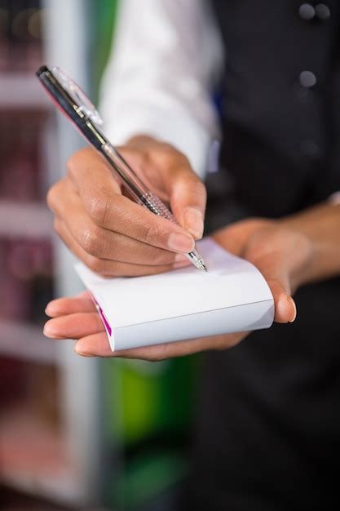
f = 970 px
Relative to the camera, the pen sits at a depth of 50.9 centimetres.
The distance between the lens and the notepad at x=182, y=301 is 47.3 centimetres.
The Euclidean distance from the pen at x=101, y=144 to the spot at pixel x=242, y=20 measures 19.3 centimetres.
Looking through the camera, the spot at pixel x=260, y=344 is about 72.3 centimetres away.
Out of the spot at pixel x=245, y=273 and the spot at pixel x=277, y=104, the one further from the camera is the spot at pixel x=277, y=104.
